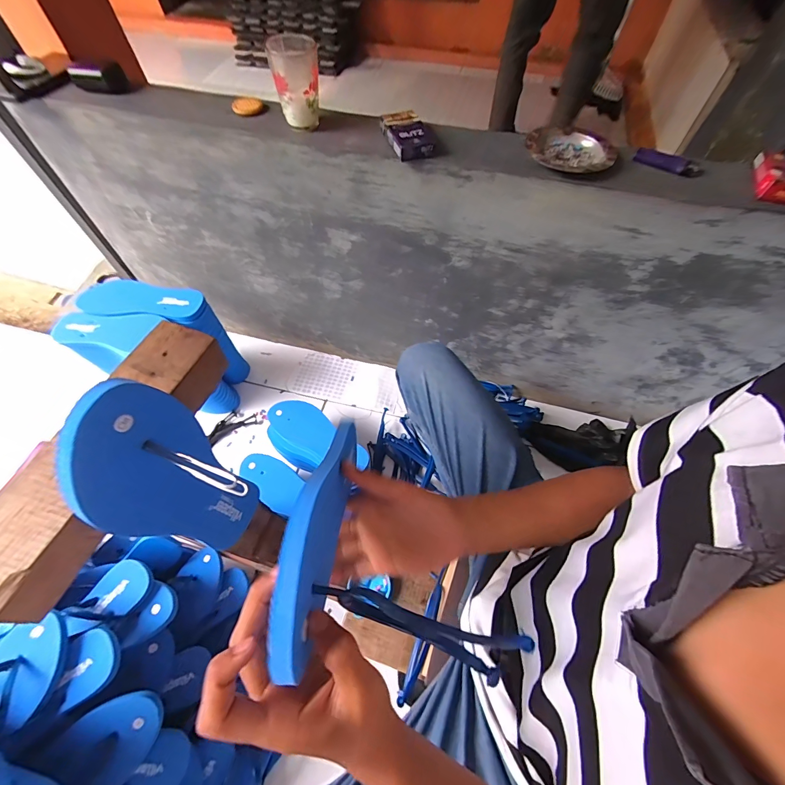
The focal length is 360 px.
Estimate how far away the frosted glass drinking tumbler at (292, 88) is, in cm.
52.2
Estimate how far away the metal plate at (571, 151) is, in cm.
49.8
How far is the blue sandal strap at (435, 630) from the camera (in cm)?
26.5
